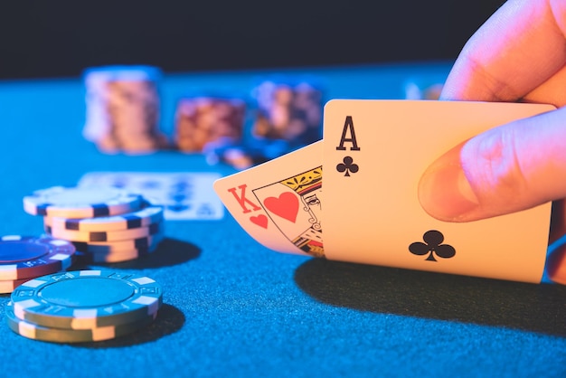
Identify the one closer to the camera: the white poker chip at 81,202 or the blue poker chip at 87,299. blue poker chip
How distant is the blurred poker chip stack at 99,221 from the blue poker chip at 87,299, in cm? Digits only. 6.1
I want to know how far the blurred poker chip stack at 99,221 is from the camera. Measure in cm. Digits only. 33.0
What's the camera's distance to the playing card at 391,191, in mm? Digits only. 293
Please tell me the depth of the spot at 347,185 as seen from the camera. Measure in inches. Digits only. 11.6
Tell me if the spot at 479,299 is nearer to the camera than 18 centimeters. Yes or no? No.
